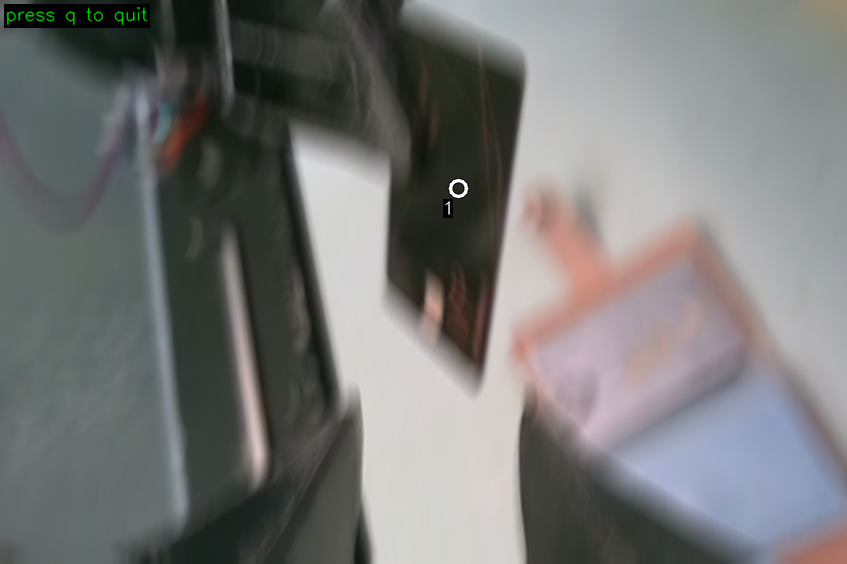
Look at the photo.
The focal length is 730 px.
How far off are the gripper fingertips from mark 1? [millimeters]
65

